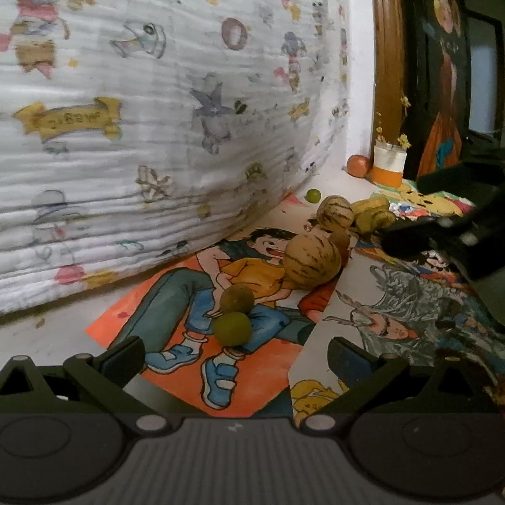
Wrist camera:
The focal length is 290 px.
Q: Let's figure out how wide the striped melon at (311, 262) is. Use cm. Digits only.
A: 5.1
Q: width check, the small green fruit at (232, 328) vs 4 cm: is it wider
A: No.
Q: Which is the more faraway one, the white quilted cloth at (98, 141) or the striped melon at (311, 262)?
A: striped melon
